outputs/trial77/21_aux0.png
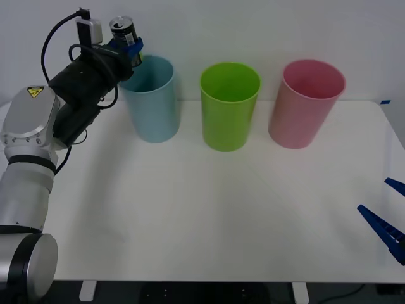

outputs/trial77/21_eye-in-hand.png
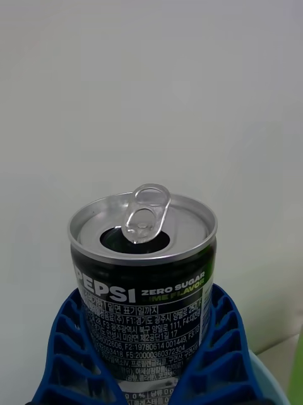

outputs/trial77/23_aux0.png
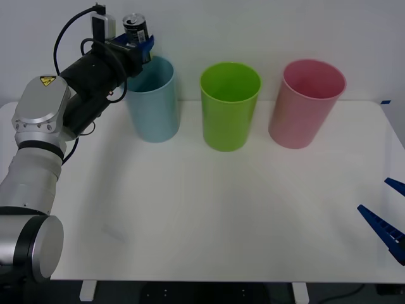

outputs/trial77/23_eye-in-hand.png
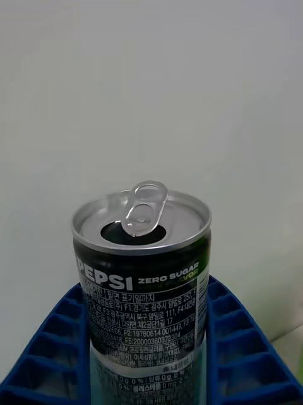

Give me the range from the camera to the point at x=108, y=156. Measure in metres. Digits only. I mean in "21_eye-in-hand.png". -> 0.217
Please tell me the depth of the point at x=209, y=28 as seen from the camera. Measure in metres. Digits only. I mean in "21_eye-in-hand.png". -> 0.212
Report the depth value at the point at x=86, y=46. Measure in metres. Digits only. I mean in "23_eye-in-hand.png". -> 0.166
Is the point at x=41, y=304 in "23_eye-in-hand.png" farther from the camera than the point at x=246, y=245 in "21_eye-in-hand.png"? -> No.
